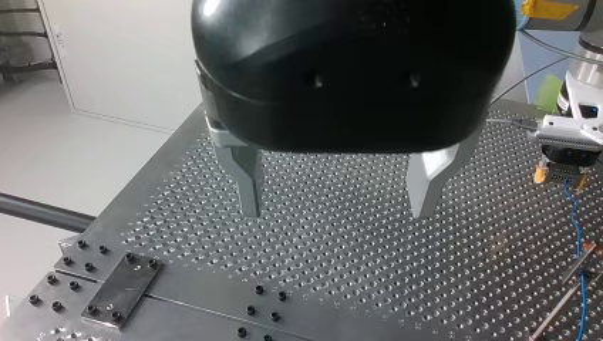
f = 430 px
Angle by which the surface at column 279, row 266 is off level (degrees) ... 0
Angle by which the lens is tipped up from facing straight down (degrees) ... 52
